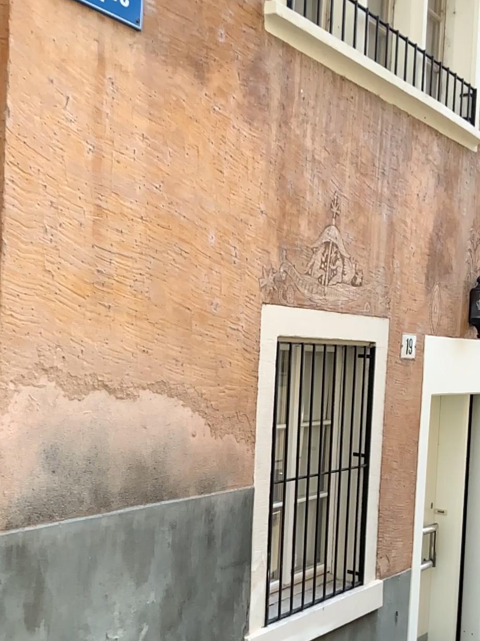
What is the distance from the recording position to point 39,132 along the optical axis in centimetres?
281

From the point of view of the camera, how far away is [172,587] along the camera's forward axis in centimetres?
346

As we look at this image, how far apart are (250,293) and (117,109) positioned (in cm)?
112

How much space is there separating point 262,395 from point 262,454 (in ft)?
0.93

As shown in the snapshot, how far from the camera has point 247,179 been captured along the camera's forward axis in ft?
12.6

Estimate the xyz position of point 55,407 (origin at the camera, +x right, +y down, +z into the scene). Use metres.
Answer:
(-0.65, 0.30, 2.89)

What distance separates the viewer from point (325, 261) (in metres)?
4.39

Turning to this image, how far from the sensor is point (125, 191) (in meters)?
3.18

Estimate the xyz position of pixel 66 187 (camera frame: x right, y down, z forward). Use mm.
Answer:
(-600, -458, 2918)

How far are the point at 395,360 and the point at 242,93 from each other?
6.50ft

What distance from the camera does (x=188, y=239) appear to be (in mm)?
3513

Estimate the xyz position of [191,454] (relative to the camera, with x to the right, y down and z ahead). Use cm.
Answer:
(-21, 58, 357)

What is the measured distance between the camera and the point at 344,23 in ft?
15.1

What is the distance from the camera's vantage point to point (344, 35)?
15.1 feet

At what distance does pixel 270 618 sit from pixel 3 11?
3.00 meters

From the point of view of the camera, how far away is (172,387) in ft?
11.3
